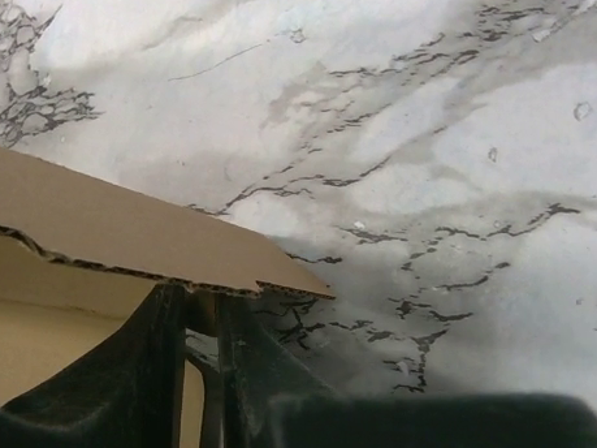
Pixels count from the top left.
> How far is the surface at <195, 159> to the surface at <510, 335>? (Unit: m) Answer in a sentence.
The segment joining the surface at <195, 159> and the surface at <510, 335> has a length of 0.099 m.
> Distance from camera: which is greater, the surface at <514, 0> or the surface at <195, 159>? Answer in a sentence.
Of the surface at <514, 0> and the surface at <195, 159>, the more distant from the viewpoint is the surface at <195, 159>.
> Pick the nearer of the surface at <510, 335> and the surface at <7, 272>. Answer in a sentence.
When the surface at <510, 335> and the surface at <7, 272> are compared by distance to the camera, the closer is the surface at <510, 335>.
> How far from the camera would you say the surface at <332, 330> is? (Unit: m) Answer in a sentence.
From where the picture was taken, the surface at <332, 330> is about 0.142 m away.
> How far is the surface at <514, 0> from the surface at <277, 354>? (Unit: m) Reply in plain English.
Straight-line distance, the surface at <514, 0> to the surface at <277, 354>: 0.099 m.
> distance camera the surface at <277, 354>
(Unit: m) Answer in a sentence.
The estimated depth of the surface at <277, 354> from the camera is 0.095 m.
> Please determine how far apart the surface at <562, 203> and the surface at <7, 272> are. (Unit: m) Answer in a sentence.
The surface at <562, 203> and the surface at <7, 272> are 0.178 m apart.
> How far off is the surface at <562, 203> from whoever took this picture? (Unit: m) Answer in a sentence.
From the lens, the surface at <562, 203> is about 0.125 m away.
